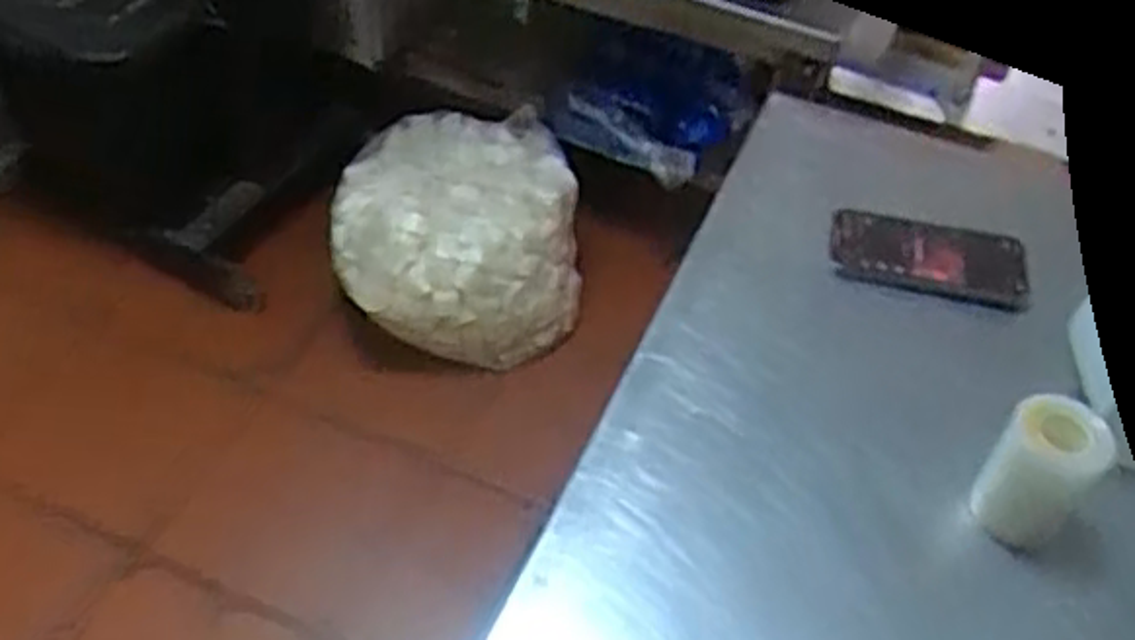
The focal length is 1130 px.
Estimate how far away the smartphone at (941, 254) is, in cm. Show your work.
Edge pixels: (829, 237), (1028, 278)
Actual size across the line of sight ~ 14.8 cm
Size in pixels = sqrt((1028 - 829)**2 + (278 - 237)**2) = 203 px
Distance = focal length * actual size / size in pixels = 1130 * 14.8 / 203 = 82.4 cm
